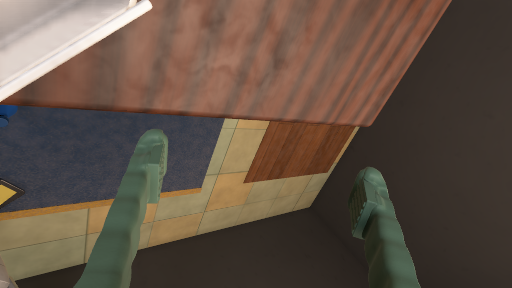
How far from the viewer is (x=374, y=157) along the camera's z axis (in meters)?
2.027

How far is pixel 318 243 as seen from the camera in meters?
2.148

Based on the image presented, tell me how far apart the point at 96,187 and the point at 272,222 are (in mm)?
1406

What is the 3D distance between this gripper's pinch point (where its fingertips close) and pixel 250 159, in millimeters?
1438

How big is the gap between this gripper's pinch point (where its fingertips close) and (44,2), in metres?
0.205

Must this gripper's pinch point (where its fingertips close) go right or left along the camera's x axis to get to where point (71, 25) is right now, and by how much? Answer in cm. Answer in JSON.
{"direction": "left", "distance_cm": 12.6}

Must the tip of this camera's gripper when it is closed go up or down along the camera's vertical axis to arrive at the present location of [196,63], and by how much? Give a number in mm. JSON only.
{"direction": "up", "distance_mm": 113}

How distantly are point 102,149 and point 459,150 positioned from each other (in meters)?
1.970

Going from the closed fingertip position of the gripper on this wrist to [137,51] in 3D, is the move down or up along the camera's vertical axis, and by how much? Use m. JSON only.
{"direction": "up", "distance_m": 0.113}

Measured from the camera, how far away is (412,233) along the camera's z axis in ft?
5.971

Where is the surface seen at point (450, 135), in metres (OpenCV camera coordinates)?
(1.237, -0.054, 1.642)

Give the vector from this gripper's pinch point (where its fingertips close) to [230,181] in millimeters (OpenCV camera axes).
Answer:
(-165, 220, 1458)

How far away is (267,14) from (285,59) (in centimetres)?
7.4

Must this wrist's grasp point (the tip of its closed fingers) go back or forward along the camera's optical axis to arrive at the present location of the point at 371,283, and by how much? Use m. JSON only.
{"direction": "back", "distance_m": 0.065}

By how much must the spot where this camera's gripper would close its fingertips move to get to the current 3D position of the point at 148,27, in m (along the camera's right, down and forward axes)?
(-0.112, -0.134, 0.085)

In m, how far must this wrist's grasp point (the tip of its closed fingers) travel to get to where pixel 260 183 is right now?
1.675

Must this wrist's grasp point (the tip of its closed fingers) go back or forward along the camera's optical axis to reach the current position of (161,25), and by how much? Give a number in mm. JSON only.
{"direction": "forward", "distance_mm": 90}

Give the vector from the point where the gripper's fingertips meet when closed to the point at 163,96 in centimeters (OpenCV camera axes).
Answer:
(-11.5, -7.4, 13.6)

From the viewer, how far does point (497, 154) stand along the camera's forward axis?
4.827 feet

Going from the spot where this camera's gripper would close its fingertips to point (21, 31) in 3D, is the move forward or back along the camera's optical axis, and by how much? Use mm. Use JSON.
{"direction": "forward", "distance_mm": 20}
